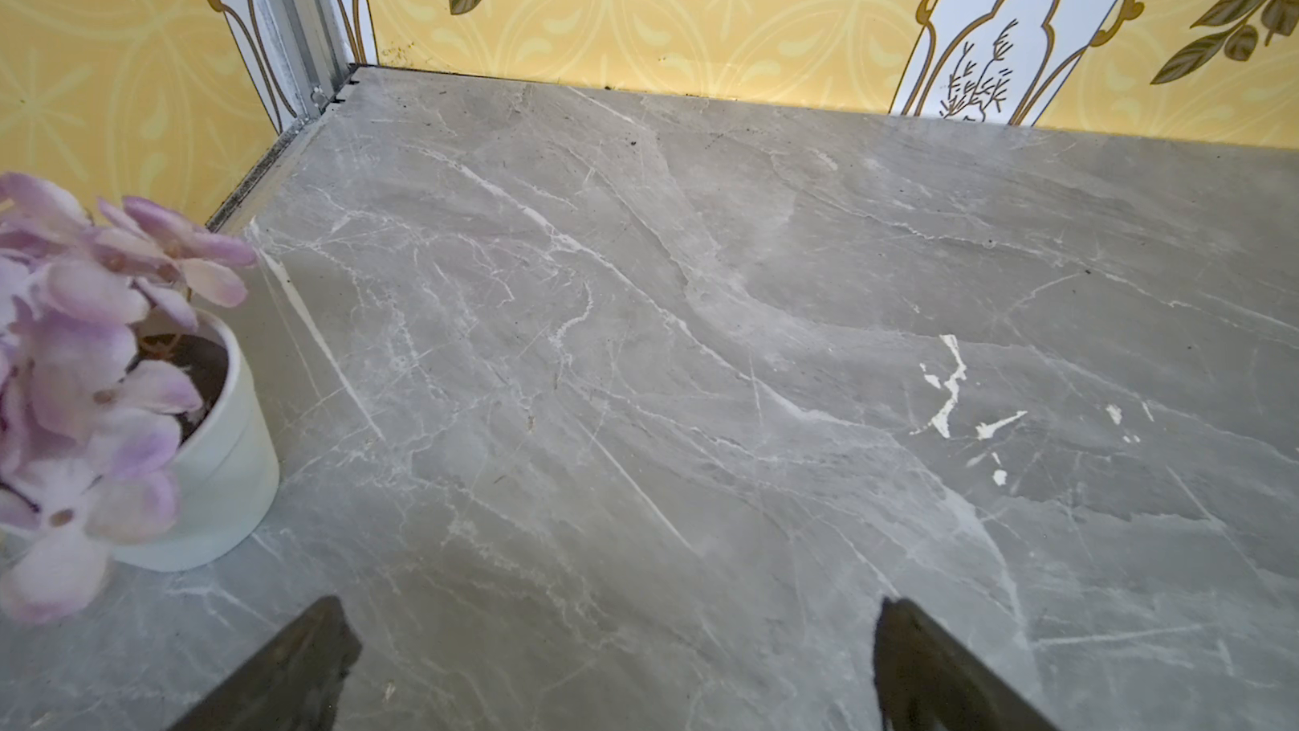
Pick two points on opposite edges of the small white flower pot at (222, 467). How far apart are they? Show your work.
Real span ≈ 6.6 cm
Edges: (176, 570), (249, 368)
Span in the image = sqrt((249 - 176)^2 + (570 - 368)^2) = 215 px
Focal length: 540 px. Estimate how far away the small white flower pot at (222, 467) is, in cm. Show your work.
Distance = focal length * real span / span in the image = 540 * 6.6 / 215 = 16.6 cm
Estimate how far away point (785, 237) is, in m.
0.308
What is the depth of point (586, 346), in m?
0.250
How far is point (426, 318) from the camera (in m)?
0.256
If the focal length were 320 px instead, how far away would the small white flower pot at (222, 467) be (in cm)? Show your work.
Distance = focal length * real span / span in the image = 320 * 6.6 / 215 = 9.8 cm
